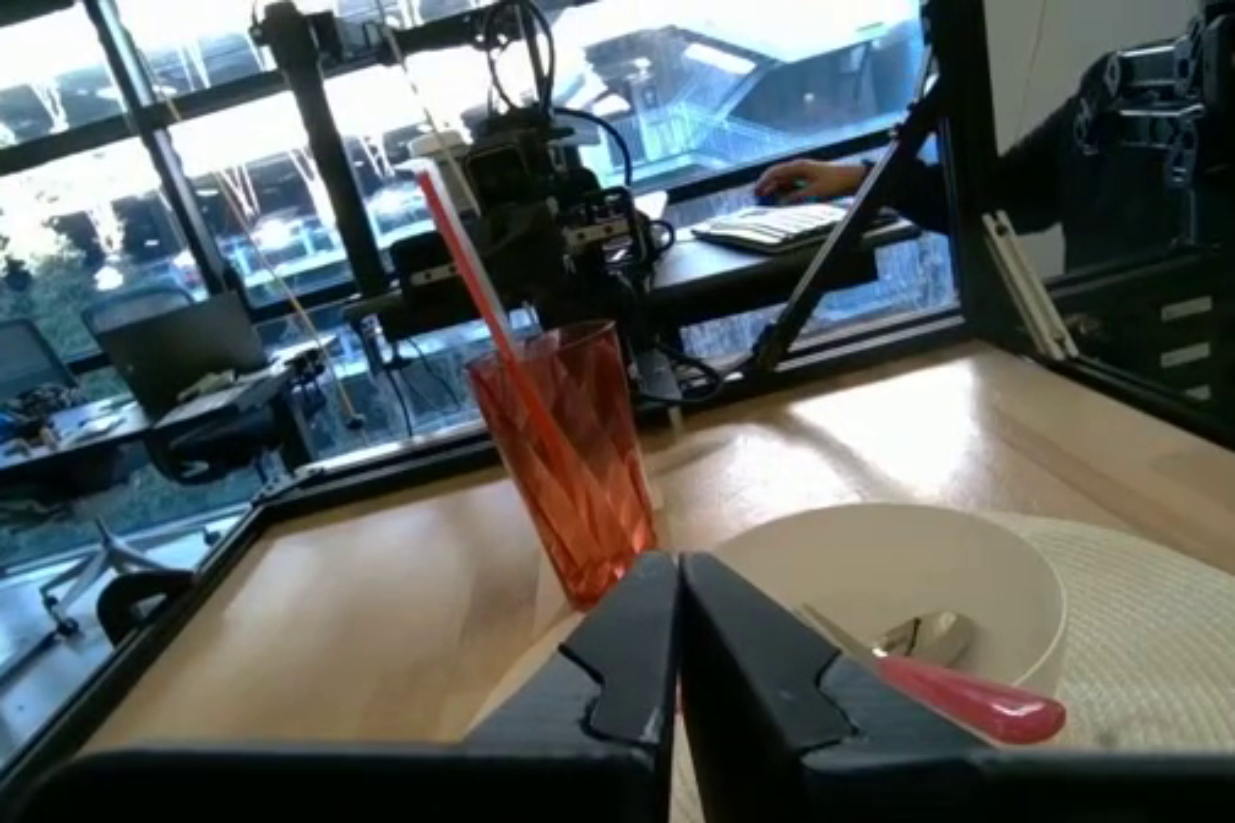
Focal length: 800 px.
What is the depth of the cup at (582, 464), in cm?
46.0
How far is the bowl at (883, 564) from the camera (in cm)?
35.6
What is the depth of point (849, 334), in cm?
79.6
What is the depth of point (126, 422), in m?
2.161
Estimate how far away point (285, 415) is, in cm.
221.9
